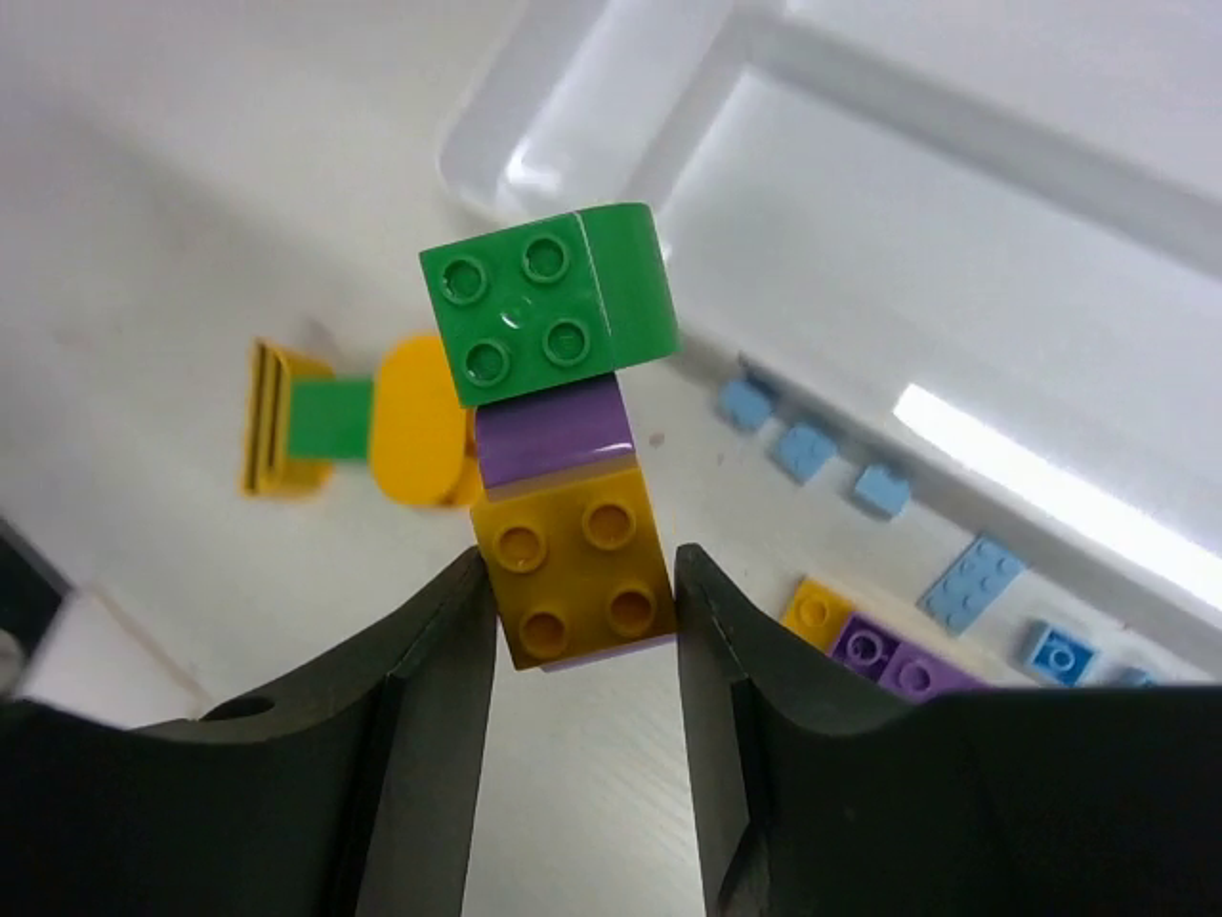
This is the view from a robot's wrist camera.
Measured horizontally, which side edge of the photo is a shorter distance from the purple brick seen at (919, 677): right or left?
right
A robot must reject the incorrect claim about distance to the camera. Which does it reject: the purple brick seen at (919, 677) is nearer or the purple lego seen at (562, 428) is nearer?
the purple brick is nearer
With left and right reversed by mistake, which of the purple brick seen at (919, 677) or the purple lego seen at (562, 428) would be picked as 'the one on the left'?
the purple brick
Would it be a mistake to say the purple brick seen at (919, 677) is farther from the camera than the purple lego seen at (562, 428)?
no
